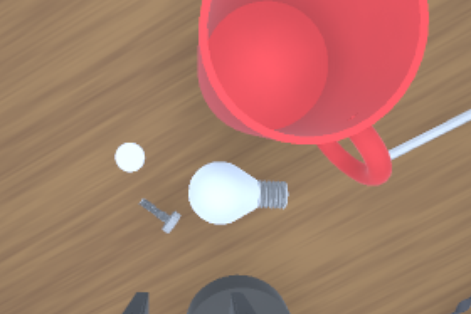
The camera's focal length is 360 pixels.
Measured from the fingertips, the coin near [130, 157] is 0.11 m away.
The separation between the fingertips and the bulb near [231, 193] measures 0.07 m.
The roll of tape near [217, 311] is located 0.09 m from the end effector's fingertips.
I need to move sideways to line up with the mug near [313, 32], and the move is 0.07 m to the right.
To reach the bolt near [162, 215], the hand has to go left.
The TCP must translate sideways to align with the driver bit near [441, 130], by 0.16 m to the right.
